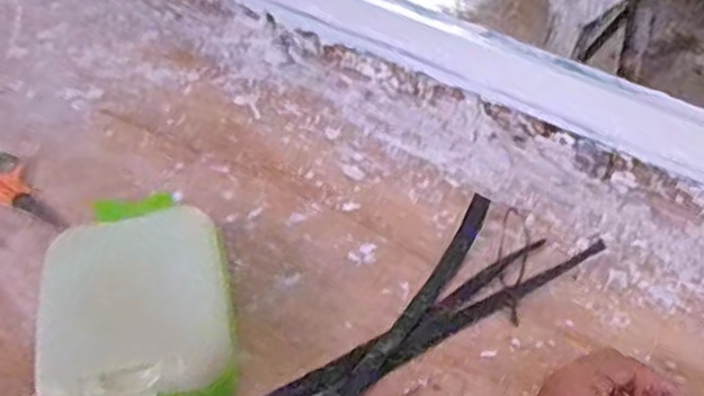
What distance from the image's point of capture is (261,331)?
0.59m

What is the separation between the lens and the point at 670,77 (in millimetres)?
2383

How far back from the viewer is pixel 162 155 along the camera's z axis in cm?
76.0

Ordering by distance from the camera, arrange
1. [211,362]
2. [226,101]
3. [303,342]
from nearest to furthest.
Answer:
[211,362] < [303,342] < [226,101]

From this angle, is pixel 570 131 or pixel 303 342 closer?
pixel 303 342

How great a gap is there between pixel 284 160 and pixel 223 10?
265 millimetres

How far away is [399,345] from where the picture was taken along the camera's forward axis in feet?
1.89

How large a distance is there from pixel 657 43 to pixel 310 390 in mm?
2176

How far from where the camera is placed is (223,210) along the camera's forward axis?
0.70 m

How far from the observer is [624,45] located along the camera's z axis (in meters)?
2.23

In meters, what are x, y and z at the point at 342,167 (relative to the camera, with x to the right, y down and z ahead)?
(-0.006, -0.028, 0.737)

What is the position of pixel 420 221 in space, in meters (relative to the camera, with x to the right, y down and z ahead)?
(0.060, 0.020, 0.677)

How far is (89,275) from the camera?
562 mm

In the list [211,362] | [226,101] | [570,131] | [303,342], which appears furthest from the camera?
[226,101]

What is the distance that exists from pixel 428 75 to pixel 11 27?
45.8cm

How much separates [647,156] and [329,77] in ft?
1.13

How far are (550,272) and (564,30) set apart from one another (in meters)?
1.13

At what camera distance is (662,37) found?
239.0 centimetres

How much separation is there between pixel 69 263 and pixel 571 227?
1.281ft

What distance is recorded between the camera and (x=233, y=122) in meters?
0.79

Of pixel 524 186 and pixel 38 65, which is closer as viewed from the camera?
pixel 524 186

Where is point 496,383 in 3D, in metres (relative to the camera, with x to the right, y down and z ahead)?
(0.103, 0.133, 0.552)

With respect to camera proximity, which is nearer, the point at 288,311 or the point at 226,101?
the point at 288,311
